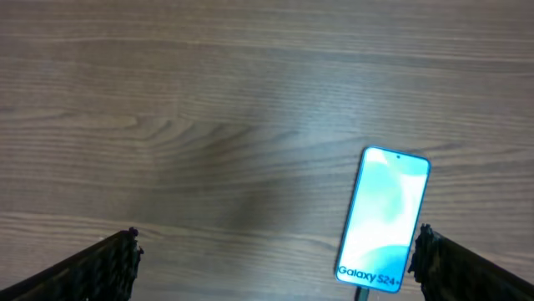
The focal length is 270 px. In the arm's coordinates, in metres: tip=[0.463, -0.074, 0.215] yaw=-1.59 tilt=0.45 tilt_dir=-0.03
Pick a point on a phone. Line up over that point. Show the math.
Phone: pixel (394, 174)
Going straight down, the gripper lands at: (266, 180)
Error right in the picture ≈ 0.142 m
Error up in the picture ≈ 0.009 m
Picture right, in the arm's axes = (cos(yaw), sin(yaw)) = (cos(-1.59), sin(-1.59)) = (-0.019, -1.000)
Picture up, in the arm's axes = (-sin(yaw), cos(yaw)) = (1.000, -0.019)
Move = error right · picture right + error up · picture up = 0.142 · (-0.019, -1.000) + 0.009 · (1.000, -0.019) = (0.006, -0.142) m
New position = tip + move = (0.463, -0.074) + (0.006, -0.142) = (0.469, -0.216) m
Length of the move = √(0.006² + (-0.142)²) = 0.142 m
Already lined up (within 0.02 m)? 0.142 ≥ 0.02, so no
